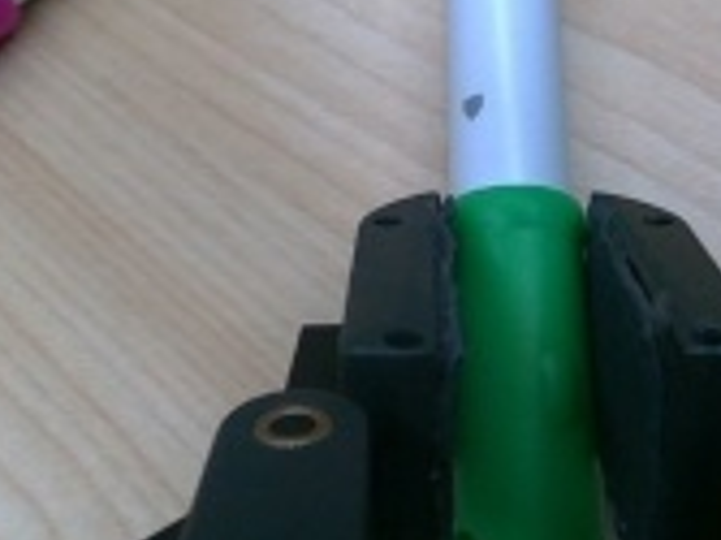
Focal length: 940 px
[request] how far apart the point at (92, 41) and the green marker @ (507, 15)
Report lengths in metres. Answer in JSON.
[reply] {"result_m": 0.063}
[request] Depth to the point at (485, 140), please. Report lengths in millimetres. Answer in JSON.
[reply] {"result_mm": 95}
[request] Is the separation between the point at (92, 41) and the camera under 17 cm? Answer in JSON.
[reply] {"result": true}
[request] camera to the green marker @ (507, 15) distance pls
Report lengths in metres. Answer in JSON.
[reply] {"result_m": 0.099}
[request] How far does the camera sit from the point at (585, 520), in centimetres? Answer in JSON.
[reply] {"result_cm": 8.2}
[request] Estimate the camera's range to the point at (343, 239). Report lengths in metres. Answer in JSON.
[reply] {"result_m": 0.120}
